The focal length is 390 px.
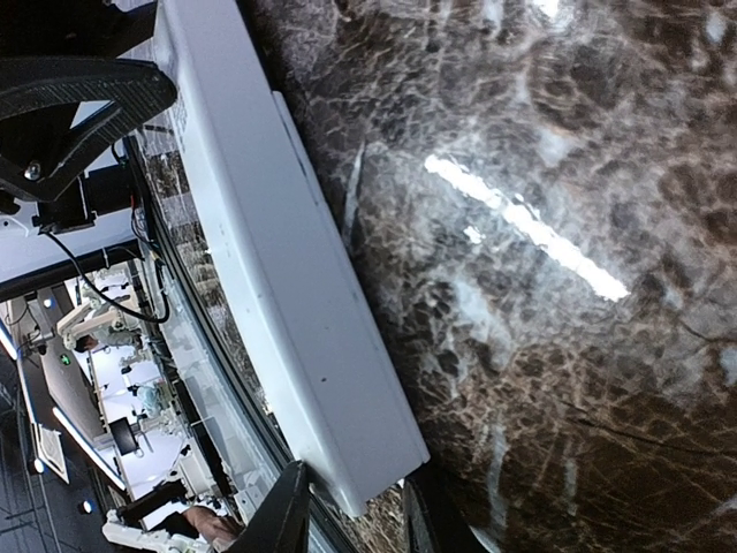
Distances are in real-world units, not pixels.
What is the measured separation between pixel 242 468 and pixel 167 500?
2.177 ft

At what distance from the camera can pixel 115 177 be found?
432 millimetres

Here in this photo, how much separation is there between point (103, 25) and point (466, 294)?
0.168 m

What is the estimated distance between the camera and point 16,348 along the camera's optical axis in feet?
2.216

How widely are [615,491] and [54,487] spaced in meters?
4.903

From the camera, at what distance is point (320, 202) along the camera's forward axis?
3.40 inches

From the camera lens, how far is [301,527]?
7.3 cm

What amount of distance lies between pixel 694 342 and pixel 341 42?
0.080 meters

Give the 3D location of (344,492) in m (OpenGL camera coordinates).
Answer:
(-0.003, -0.045, -0.075)

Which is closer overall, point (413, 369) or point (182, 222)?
point (413, 369)

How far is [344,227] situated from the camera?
0.299 feet

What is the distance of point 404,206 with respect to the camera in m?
0.072

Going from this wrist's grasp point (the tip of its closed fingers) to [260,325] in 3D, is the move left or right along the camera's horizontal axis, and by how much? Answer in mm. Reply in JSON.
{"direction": "left", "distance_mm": 21}

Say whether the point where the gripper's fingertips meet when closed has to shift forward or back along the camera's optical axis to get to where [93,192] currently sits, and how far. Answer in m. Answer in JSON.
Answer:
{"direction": "forward", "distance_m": 0.321}

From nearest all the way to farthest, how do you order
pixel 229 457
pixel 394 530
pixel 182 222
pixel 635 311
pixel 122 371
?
pixel 635 311, pixel 394 530, pixel 182 222, pixel 229 457, pixel 122 371

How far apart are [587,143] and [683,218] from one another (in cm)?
1.5

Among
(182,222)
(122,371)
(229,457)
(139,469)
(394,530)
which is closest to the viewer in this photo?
(394,530)

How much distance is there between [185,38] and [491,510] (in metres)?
0.137

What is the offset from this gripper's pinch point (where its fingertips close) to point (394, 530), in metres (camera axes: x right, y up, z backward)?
(0.013, -0.040, -0.030)

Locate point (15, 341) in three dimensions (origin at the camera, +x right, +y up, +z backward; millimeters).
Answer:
(-807, -152, -681)

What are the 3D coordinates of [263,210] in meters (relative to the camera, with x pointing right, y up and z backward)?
(-0.020, 0.014, -0.081)

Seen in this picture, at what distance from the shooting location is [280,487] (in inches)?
3.03

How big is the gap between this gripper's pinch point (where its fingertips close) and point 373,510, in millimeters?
53

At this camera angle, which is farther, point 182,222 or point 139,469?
point 139,469

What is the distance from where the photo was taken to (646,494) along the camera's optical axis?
43 mm

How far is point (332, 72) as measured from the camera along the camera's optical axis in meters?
0.077

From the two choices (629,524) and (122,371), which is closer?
(629,524)
